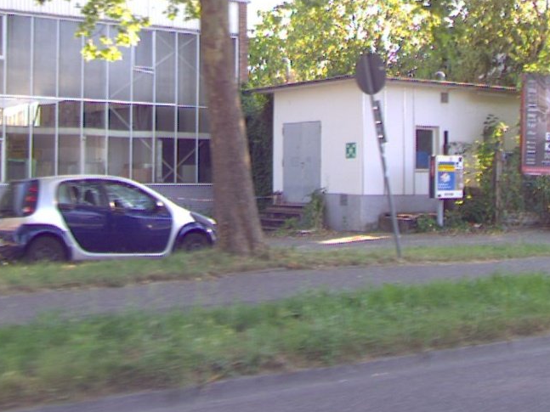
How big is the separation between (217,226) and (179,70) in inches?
851

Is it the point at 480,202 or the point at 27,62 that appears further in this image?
the point at 27,62

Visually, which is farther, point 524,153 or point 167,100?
point 167,100

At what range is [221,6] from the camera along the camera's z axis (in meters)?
11.2

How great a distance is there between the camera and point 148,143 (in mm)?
27059

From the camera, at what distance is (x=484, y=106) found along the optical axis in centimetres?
2396

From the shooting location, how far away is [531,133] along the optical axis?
75.0 ft

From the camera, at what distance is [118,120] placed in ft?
92.7

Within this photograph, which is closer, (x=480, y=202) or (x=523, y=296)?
(x=523, y=296)

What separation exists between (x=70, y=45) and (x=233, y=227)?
15971 millimetres

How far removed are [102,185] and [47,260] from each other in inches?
147

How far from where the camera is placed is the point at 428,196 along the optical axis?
22234 millimetres

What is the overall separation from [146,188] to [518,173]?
13.0m

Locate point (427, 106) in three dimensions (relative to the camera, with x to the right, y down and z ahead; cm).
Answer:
(411, -263, 2322)

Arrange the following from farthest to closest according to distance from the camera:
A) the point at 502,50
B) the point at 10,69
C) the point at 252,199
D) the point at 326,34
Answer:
1. the point at 326,34
2. the point at 502,50
3. the point at 10,69
4. the point at 252,199

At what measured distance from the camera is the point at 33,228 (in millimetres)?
11699

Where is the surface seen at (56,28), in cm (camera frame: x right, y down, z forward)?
(-673, -524, 2493)

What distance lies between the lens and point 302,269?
775 centimetres

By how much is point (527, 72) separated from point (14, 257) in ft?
56.5

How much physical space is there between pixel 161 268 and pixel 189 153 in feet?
66.0

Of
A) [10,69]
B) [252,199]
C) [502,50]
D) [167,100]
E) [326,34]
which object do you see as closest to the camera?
[252,199]

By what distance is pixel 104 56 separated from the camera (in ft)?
85.0

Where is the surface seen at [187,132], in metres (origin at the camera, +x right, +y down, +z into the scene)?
(-3.40, -2.69, 31.90)
